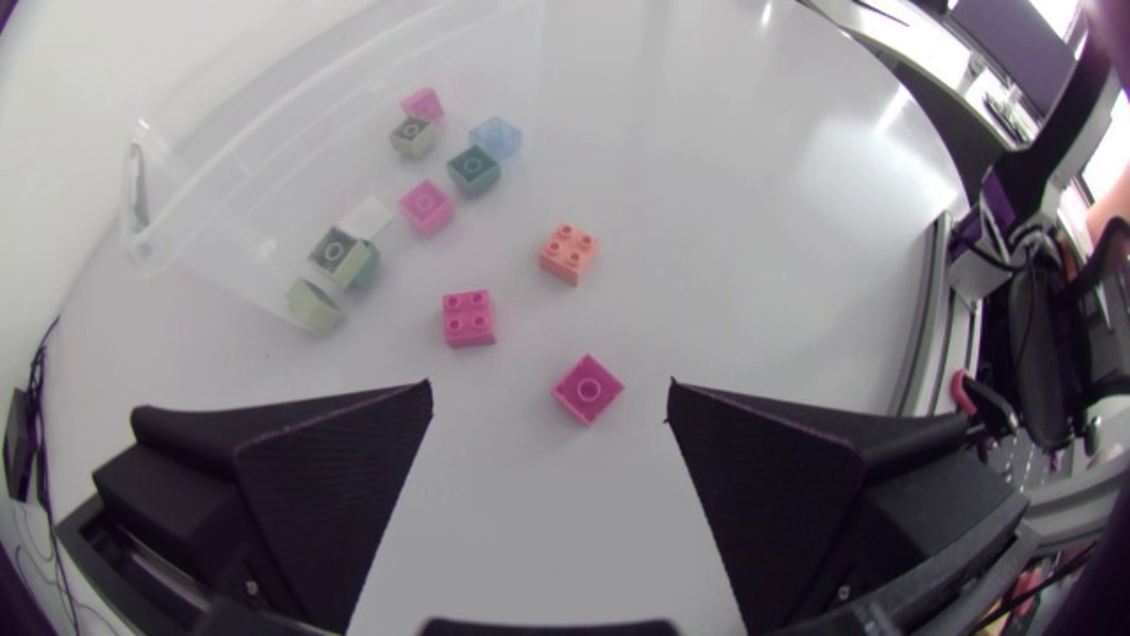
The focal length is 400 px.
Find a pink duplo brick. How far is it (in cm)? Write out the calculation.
Position in the image: (590, 387)
Edge pixels: (568, 409), (607, 370)
Span in the image = √((607 − 568)² + (409 − 370)²) = 55 px
True span ≈ 3.3 cm
Distance from the camera = focal length × true span ÷ span in the image = 400 × 3.3 ÷ 55 = 24.0 cm
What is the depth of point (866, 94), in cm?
42.7
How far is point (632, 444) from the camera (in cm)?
23.3
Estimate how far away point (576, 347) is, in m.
0.26
